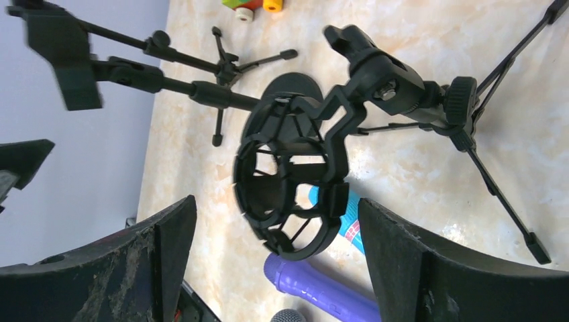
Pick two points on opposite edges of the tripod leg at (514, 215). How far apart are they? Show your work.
Real size ≈ 10.3 cm
Opposite edges: (469, 148), (546, 263)
Size in the image = √((546 - 469)² + (263 - 148)²) = 138 px
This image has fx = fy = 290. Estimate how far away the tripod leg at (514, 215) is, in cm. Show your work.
Distance = focal length × real size / size in the image = 290 × 10.3 / 138 = 21.6 cm
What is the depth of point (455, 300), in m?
0.067
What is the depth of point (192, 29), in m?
0.594
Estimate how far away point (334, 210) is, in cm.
14.1
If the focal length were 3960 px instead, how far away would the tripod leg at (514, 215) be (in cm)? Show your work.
Distance = focal length × real size / size in the image = 3960 × 10.3 / 138 = 295.6 cm
